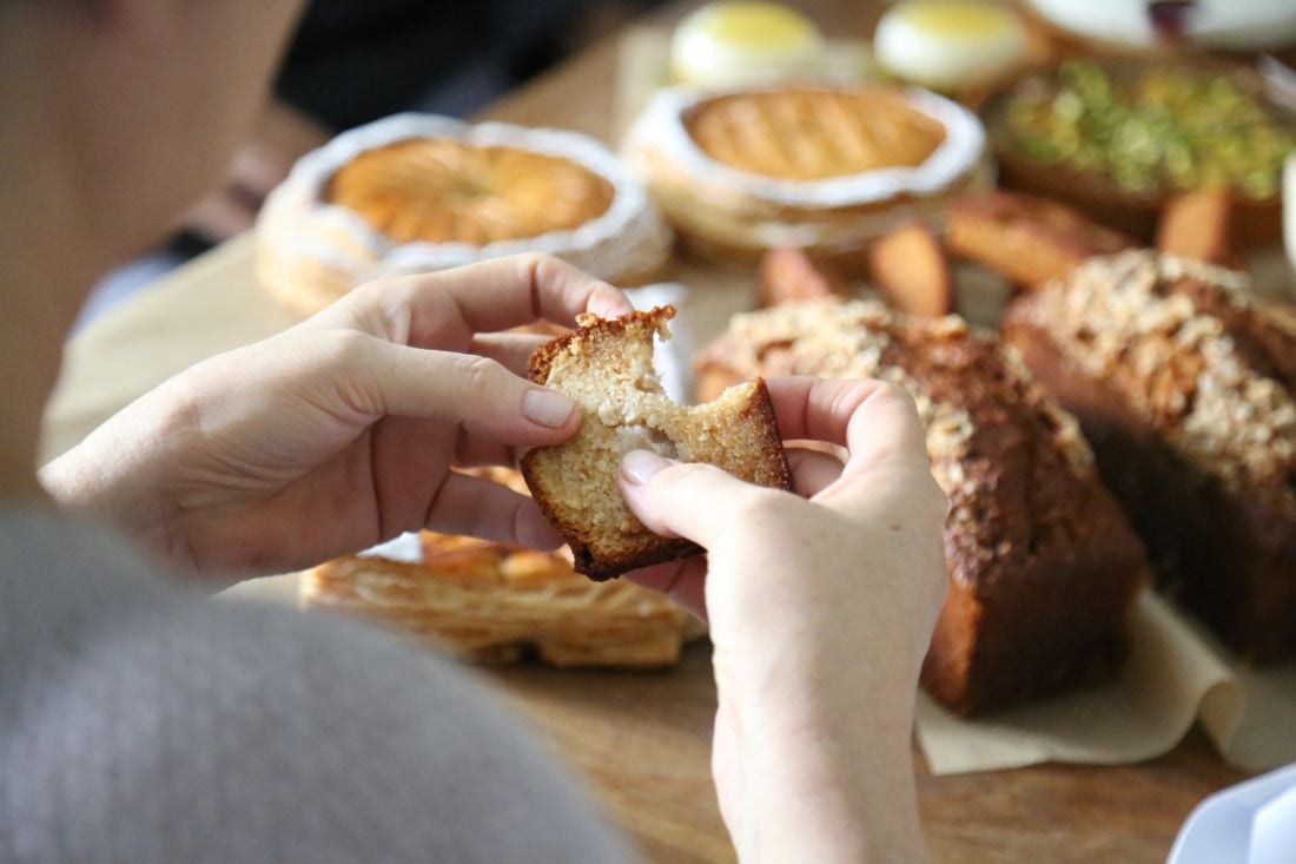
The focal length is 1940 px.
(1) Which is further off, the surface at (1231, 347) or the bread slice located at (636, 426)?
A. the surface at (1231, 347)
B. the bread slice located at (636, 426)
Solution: A
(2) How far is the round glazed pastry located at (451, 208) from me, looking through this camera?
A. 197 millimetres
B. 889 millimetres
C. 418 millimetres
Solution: B
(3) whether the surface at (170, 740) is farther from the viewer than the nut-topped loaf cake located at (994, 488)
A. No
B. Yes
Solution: A
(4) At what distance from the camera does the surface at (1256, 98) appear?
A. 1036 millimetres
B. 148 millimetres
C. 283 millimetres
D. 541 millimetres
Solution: A
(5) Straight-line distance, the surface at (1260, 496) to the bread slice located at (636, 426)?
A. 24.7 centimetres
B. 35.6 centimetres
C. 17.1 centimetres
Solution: A
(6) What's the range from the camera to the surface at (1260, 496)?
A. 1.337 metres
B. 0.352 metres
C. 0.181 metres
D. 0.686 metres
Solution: D
